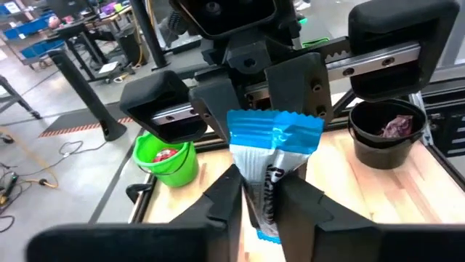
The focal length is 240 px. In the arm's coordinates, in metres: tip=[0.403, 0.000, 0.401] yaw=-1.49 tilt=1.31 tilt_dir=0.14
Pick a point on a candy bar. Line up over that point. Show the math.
Candy bar: pixel (272, 156)
Where the gripper would land: (256, 174)
Offset right in the picture ≈ 0.010 m
Offset up in the picture ≈ -0.015 m (as if seen from straight overhead; perspective puts the point's pixel above the landing spot)
Picture right, in the arm's axes = (cos(yaw), sin(yaw)) = (cos(-1.49), sin(-1.49)) = (0.081, -0.997)
Picture up, in the arm's axes = (-sin(yaw), cos(yaw)) = (0.997, 0.081)
Move = offset right * picture right + offset up * picture up = 0.010 * (0.081, -0.997) + (-0.015) * (0.997, 0.081) = (-0.014, -0.011) m
Goal = tip + move = (0.403, 0.000) + (-0.014, -0.011) = (0.389, -0.011) m
Length of the move = sqrt((-0.014)^2 + (-0.011)^2) = 0.018 m
Lined up to begin with (within 0.02 m)? 0.018 < 0.02, so yes
